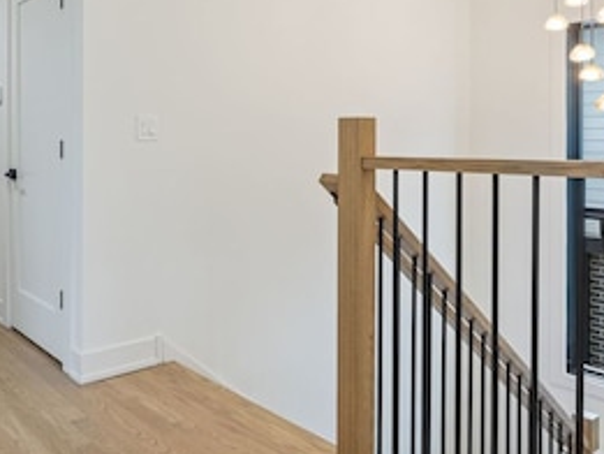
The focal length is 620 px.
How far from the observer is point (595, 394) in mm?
4759

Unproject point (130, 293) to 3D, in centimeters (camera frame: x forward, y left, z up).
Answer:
(293, 83, -32)

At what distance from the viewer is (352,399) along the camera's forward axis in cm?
223

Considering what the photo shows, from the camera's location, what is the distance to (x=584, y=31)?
4.57 m

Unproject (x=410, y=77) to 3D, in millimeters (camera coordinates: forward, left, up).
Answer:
(4540, -703, 1051)

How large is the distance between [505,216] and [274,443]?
297cm

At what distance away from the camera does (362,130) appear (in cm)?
209

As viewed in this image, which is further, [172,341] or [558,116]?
[558,116]

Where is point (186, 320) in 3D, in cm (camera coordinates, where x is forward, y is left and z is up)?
(320, 60, -47)

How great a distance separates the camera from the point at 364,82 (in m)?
4.14

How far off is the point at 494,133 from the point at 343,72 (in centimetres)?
150

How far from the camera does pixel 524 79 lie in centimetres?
481

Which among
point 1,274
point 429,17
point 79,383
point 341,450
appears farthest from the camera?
point 429,17

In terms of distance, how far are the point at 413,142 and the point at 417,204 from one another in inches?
17.2

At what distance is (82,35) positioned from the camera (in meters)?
2.59

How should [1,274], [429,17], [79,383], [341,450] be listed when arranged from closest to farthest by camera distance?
[341,450] → [79,383] → [1,274] → [429,17]

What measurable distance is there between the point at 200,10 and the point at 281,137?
888 mm

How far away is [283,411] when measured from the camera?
3740 millimetres

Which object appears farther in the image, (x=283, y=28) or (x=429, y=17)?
(x=429, y=17)

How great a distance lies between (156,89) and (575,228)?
3040 millimetres

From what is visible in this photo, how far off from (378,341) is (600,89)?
293 centimetres

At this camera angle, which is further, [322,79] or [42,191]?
[322,79]

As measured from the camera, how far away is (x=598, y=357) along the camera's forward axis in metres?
4.87
